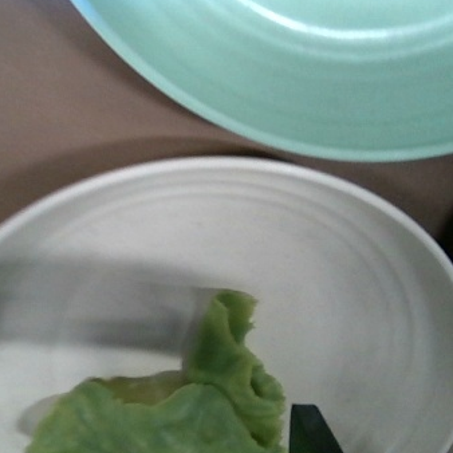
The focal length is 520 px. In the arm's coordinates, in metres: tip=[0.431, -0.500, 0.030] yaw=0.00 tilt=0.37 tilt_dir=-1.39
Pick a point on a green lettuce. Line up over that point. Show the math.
Green lettuce: pixel (193, 434)
Going straight down, the gripper lands at: (135, 365)
Offset right in the image ≈ 0.019 m
Offset up in the image ≈ -0.022 m
Image right, in the arm's axes = (cos(yaw), sin(yaw)) = (cos(0.00), sin(0.00)) = (1.000, 0.000)
Image up, in the arm's axes = (-sin(yaw), cos(yaw)) = (0.000, 1.000)
Move = offset right × image right + offset up × image up = 0.019 × (1.000, 0.000) + (-0.022) × (0.000, 1.000) = (0.019, -0.022) m
New position = tip + move = (0.431, -0.500) + (0.019, -0.022) = (0.450, -0.522) m
Distance to move = √(0.019² + (-0.022)²) = 0.029 m
Already lined up (within 0.02 m)? 0.029 ≥ 0.02, so no
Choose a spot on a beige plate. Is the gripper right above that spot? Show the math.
Beige plate: pixel (369, 294)
Going straight down, the gripper lands at: (135, 365)
Offset right in the image ≈ 0.082 m
Offset up in the image ≈ 0.028 m
Image right, in the arm's axes = (cos(yaw), sin(yaw)) = (cos(0.00), sin(0.00)) = (1.000, 0.000)
Image up, in the arm's axes = (-sin(yaw), cos(yaw)) = (0.000, 1.000)
Move = offset right × image right + offset up × image up = 0.082 × (1.000, 0.000) + 0.028 × (0.000, 1.000) = (0.082, 0.028) m
New position = tip + move = (0.431, -0.500) + (0.082, 0.028) = (0.513, -0.472) m
Distance to move = √(0.082² + 0.028²) = 0.087 m
Lined up (within 0.02 m)? 0.087 ≥ 0.02, so no
